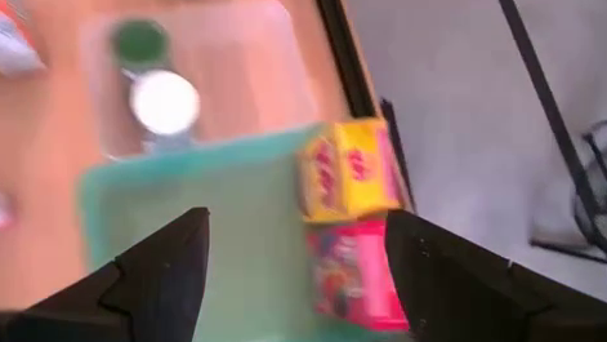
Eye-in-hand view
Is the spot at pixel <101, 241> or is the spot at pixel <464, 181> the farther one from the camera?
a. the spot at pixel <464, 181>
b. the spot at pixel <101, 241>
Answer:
a
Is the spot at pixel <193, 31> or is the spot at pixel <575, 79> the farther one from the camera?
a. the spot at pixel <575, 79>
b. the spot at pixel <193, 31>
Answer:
a
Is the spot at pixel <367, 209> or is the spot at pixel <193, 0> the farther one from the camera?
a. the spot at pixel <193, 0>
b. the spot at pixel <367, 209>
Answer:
a
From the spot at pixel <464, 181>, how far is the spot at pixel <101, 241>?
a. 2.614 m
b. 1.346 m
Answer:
b
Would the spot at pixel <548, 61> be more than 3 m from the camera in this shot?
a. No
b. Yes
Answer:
a
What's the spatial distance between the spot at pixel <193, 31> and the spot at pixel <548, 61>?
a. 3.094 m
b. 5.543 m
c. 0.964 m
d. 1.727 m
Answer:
d
